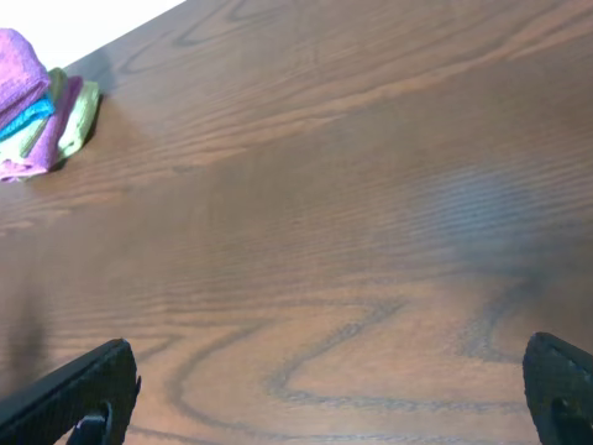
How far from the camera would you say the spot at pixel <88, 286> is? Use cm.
44
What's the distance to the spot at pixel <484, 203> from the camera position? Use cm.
27
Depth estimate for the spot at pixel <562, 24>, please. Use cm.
29
